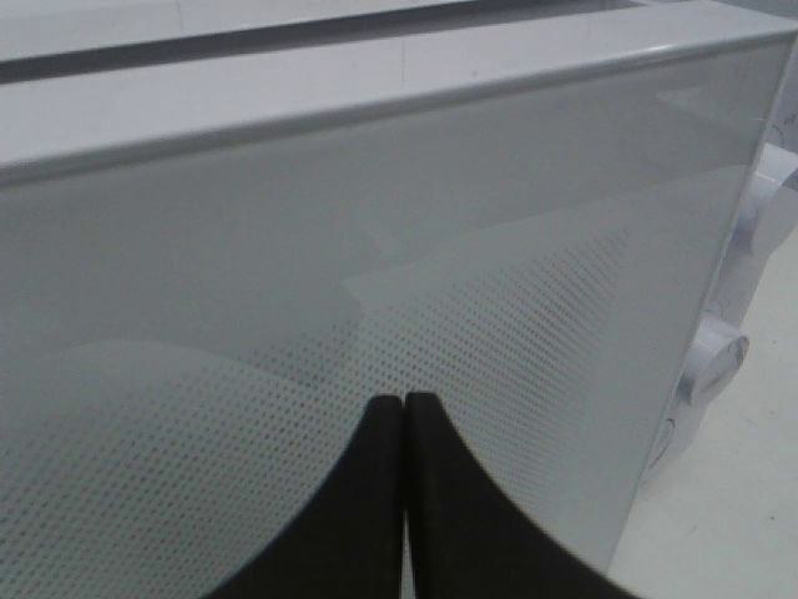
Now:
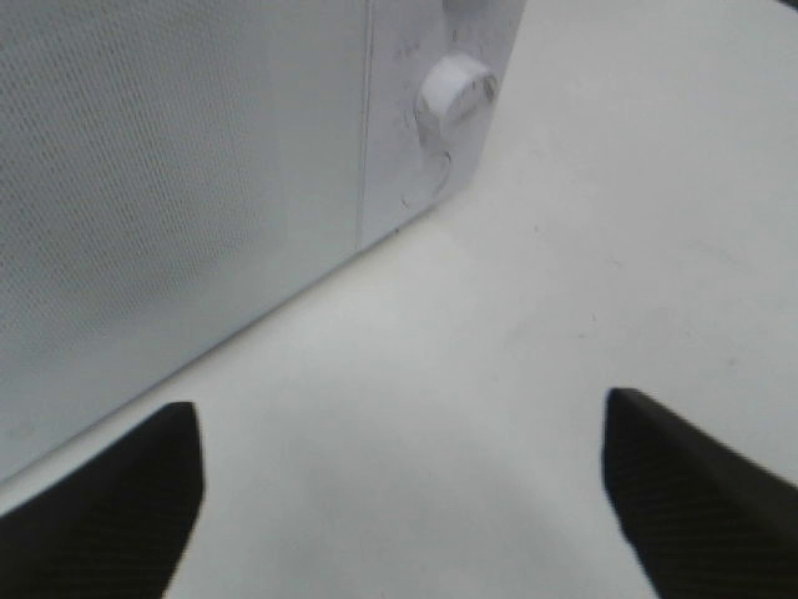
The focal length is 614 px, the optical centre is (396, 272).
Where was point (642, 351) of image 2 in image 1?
out of view
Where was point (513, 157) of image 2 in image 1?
[729, 423]
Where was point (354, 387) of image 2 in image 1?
out of view
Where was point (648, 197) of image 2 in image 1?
out of view
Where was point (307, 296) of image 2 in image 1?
hidden
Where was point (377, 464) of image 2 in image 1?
out of view
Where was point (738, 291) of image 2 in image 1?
out of view
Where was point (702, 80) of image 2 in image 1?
out of view
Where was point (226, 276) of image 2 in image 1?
hidden
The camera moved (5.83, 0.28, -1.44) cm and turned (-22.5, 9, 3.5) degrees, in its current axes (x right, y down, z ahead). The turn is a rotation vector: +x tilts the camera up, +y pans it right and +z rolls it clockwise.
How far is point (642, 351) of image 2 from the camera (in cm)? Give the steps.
Match in image 1: out of view, so can't triangulate
Depth by eye ≈ 34.0 cm
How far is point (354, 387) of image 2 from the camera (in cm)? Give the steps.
Match in image 1: out of view, so can't triangulate
Depth by eye ≈ 31.2 cm
